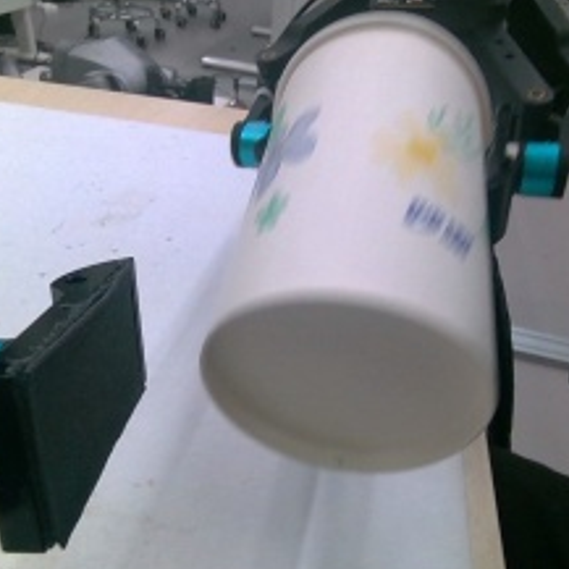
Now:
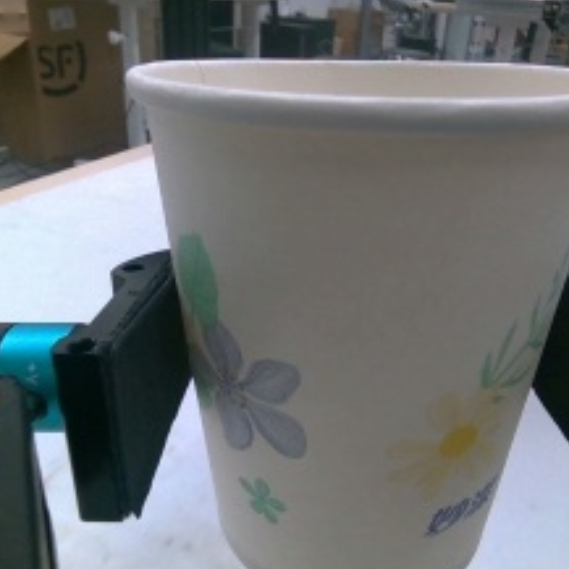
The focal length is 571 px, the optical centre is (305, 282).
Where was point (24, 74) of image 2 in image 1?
out of view
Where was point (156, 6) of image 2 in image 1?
out of view
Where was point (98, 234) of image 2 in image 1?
out of view
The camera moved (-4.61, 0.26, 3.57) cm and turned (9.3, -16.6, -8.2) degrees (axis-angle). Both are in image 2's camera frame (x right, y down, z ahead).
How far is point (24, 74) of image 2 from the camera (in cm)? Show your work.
Match in image 1: out of view, so can't triangulate
Depth by eye ≈ 216.9 cm
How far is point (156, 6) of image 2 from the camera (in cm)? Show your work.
Match in image 1: out of view, so can't triangulate
Depth by eye ≈ 210.8 cm
